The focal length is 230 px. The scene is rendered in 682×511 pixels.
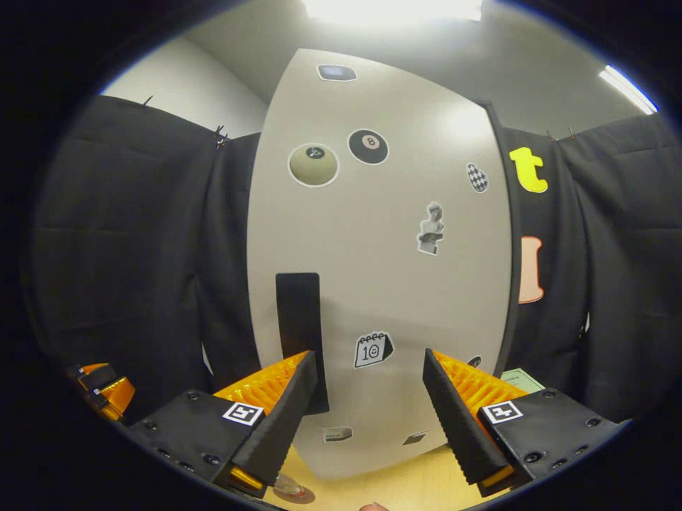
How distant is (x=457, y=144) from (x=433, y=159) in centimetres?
6.6

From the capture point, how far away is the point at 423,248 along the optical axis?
22.5cm

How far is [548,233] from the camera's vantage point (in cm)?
60.8

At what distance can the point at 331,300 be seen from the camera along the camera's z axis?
0.19 m

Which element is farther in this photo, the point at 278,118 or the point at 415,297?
the point at 415,297

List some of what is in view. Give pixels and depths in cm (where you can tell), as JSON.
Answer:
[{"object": "dark handle", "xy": [300, 320]}, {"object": "beige ball", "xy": [315, 165], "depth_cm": 18.8}, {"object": "door", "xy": [381, 248], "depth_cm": 21.0}, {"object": "black eight-ball", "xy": [367, 146], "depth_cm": 20.5}]

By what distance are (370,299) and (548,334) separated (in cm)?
90.8

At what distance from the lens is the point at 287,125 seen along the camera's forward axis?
0.586ft

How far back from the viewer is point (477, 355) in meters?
0.26

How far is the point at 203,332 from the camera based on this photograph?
643 millimetres

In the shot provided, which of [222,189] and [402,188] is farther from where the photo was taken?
[222,189]

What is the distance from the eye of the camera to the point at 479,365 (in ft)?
0.87

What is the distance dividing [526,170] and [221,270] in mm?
1264

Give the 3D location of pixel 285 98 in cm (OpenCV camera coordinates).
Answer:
(-6.5, -18.5, 17.6)

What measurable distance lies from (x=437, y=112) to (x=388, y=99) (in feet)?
0.27

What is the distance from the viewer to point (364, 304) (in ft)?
0.67

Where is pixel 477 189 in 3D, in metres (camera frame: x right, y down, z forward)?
(0.181, -0.103, 0.254)

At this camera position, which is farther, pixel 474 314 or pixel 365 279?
pixel 474 314
